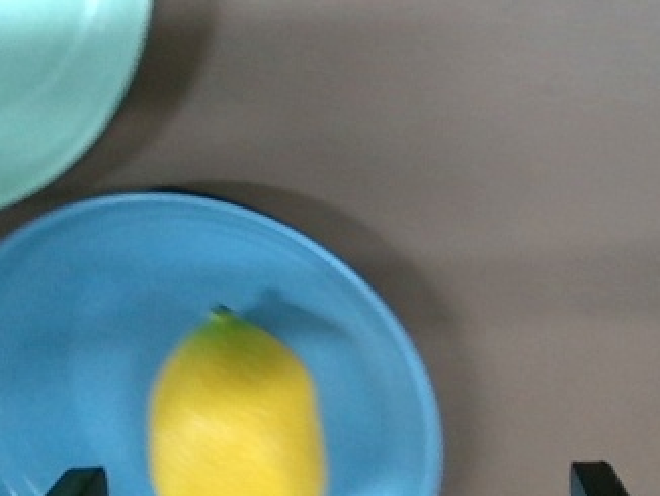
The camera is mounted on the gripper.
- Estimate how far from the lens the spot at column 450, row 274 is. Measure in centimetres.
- Roughly 29.3 cm from the viewpoint.
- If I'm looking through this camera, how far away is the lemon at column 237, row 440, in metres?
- 0.272 m, roughly.
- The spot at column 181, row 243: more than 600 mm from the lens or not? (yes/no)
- No.
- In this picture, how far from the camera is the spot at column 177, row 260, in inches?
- About 11.8 in.
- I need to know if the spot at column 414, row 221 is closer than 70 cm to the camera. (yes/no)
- Yes.
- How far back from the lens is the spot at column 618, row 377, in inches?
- Close to 11.6 in.
